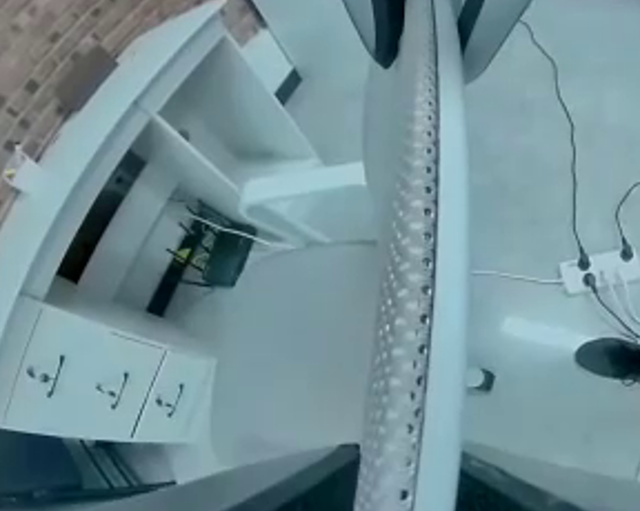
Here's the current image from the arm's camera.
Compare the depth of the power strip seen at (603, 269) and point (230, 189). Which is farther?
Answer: point (230, 189)
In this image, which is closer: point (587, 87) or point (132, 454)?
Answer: point (587, 87)
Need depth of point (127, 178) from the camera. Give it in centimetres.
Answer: about 123.0 cm
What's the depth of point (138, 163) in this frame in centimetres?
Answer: about 121.8 cm
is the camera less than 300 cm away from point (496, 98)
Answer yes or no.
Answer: yes
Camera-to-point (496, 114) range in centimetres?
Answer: about 106.2 cm
